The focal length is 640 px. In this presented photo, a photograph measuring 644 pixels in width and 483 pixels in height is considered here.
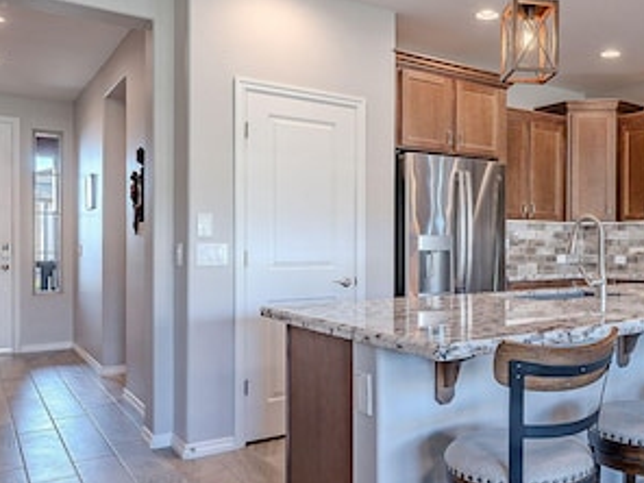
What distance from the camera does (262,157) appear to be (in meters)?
3.99

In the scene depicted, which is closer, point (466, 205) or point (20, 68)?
point (466, 205)

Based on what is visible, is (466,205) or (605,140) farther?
(605,140)

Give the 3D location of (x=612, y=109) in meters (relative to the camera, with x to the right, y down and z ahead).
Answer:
(2.68, -1.23, 5.55)

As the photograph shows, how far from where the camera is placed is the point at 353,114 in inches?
167

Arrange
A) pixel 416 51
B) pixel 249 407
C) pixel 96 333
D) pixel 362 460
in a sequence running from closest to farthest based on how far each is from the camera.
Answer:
pixel 362 460 → pixel 249 407 → pixel 416 51 → pixel 96 333

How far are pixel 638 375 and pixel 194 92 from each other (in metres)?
2.77

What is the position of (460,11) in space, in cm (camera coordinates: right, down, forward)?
(96, -158, 435)

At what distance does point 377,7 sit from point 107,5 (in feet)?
5.21

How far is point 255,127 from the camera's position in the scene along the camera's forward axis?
13.0ft

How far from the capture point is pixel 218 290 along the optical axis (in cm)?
388

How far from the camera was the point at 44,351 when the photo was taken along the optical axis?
7619mm

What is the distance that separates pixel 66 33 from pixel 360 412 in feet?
13.9

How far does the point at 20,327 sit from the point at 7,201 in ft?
4.33

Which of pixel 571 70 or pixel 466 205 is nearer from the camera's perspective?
pixel 466 205

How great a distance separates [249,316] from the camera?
156 inches

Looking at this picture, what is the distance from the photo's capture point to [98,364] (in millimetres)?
6362

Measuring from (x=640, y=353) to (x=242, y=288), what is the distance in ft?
7.44

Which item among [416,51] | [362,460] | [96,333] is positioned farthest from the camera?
[96,333]

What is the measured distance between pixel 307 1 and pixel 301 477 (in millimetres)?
2860

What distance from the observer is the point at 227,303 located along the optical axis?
390cm

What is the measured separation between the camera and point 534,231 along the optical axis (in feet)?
19.3

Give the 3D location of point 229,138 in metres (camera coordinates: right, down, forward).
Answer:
(-0.49, -0.59, 3.90)
